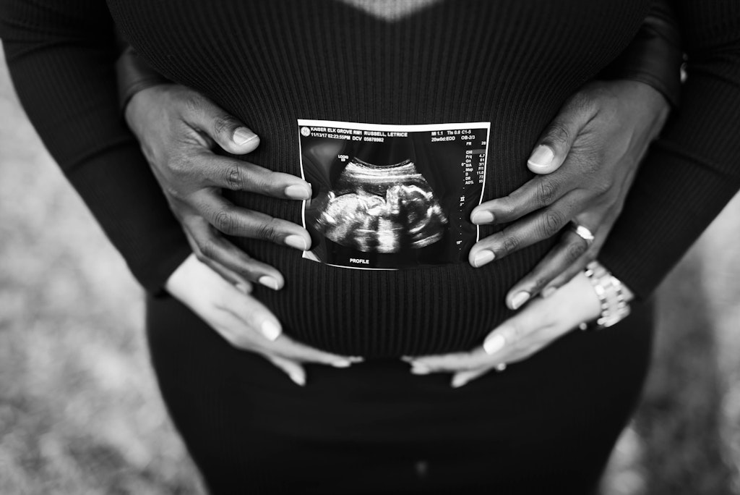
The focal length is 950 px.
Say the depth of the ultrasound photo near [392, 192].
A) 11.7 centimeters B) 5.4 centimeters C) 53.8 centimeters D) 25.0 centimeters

C

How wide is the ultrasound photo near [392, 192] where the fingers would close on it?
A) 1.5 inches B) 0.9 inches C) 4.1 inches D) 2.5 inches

C

